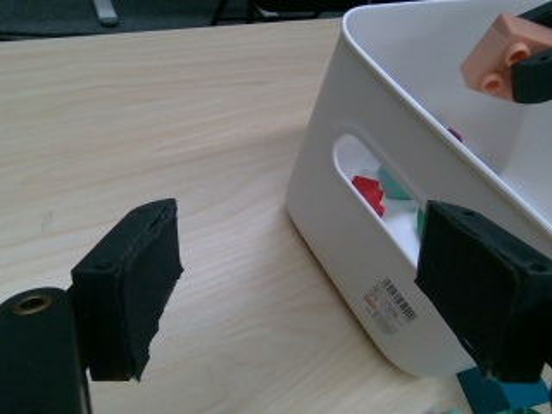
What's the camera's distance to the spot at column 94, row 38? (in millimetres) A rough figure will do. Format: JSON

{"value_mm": 374}

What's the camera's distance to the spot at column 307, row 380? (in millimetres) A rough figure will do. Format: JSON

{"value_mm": 222}

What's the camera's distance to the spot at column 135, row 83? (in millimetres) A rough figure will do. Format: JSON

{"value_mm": 347}

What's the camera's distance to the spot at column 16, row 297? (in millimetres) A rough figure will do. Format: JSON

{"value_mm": 66}

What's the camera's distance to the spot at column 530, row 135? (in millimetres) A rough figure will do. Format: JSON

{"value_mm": 347}

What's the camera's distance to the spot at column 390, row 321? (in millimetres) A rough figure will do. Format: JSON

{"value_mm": 210}

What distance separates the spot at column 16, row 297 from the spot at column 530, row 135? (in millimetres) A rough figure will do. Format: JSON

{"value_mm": 406}

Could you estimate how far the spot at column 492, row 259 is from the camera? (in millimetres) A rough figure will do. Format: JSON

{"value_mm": 64}

